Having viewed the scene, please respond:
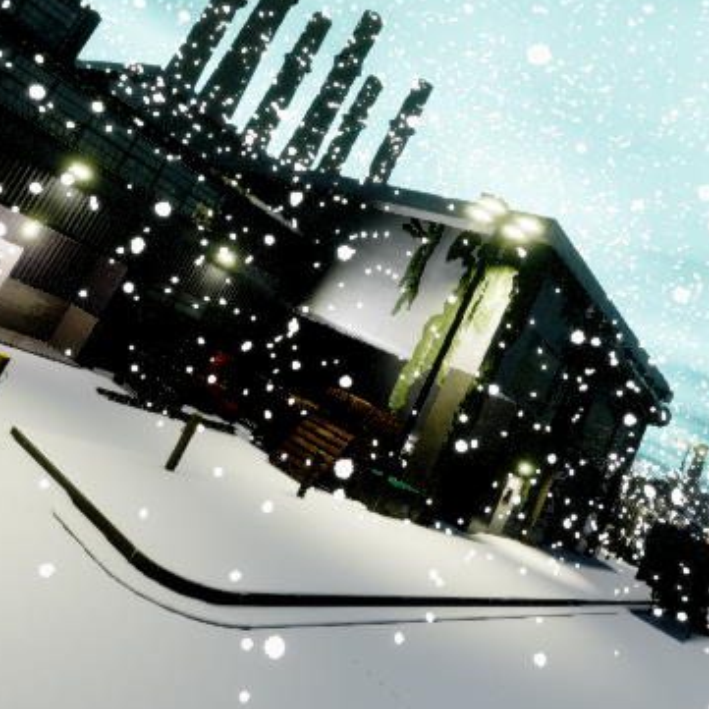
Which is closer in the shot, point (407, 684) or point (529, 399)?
point (407, 684)

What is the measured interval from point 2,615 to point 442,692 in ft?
19.1

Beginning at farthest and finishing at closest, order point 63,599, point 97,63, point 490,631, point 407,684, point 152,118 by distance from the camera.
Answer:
point 97,63, point 152,118, point 490,631, point 407,684, point 63,599

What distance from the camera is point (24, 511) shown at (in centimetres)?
921

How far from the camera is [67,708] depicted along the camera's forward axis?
5.85 metres

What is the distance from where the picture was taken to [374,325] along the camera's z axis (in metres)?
23.9

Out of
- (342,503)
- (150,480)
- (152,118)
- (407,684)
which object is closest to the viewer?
(407,684)

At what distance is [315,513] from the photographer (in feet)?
50.7

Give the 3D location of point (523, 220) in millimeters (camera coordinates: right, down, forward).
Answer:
(5256, -4132, 18426)

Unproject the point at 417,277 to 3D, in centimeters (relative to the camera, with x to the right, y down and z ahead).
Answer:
(249, -297, 2331)

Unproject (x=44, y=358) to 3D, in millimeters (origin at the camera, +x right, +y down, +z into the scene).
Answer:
(-8965, -55, 19932)

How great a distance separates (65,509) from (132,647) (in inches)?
124

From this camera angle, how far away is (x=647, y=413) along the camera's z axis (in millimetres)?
33140

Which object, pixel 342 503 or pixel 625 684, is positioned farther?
pixel 342 503

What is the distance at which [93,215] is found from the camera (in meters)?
19.9

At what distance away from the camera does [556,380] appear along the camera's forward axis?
2628 centimetres

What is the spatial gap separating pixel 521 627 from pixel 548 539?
58.4 ft

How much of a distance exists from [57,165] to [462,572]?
1590cm

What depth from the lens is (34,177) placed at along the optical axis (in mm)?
18461

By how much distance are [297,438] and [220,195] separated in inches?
365

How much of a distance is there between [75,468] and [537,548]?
22652 mm

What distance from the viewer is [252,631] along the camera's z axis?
8.71 m
